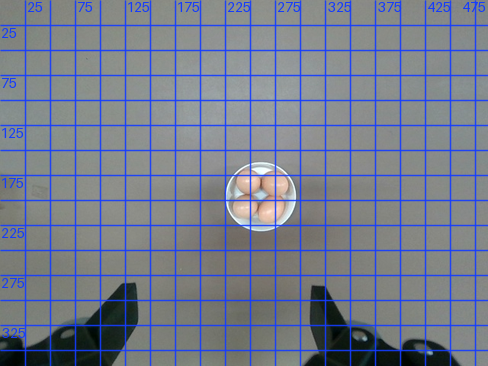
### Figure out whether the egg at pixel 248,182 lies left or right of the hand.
right

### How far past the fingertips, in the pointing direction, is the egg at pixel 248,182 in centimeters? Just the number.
33.1

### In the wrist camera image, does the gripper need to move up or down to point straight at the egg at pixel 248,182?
up

